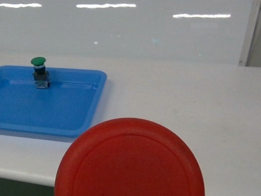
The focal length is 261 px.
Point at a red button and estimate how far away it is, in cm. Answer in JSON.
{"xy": [129, 194], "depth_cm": 6.3}
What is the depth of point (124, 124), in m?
0.066
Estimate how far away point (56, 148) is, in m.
0.516
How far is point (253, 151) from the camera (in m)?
0.489
